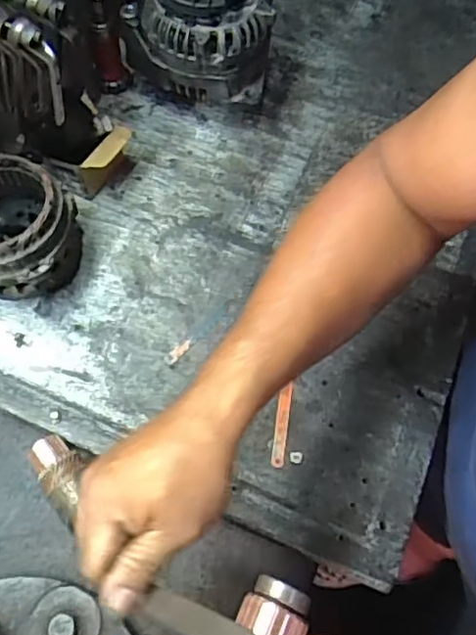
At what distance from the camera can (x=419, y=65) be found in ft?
2.781

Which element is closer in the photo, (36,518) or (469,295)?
(36,518)

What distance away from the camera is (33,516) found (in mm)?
617

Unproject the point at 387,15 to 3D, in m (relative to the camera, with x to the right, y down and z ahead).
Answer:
(0.222, -0.449, 0.869)

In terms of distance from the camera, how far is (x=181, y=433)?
0.384 meters

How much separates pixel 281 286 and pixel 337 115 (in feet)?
1.495

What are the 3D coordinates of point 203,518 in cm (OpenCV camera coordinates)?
(-2.1, 11.9, 37.5)

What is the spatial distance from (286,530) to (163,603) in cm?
24.6

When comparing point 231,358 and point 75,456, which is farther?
point 75,456

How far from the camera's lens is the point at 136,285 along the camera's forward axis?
2.257 feet

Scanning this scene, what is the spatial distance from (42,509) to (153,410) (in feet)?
0.470

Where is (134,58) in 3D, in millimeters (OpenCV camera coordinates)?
(-132, -332, 750)

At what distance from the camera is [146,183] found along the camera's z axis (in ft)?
2.448

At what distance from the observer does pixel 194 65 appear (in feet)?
2.211

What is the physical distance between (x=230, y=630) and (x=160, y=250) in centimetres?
45.6

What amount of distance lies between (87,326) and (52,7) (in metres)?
0.322

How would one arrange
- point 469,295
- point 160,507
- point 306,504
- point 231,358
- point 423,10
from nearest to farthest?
point 160,507 → point 231,358 → point 306,504 → point 469,295 → point 423,10

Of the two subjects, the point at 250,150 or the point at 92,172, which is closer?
the point at 92,172

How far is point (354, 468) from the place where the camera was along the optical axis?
2.008ft

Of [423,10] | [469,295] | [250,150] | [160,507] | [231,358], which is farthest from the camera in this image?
[423,10]

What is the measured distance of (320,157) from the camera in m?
0.771

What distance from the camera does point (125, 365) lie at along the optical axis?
0.649 m

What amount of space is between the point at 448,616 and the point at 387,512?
1.977 feet
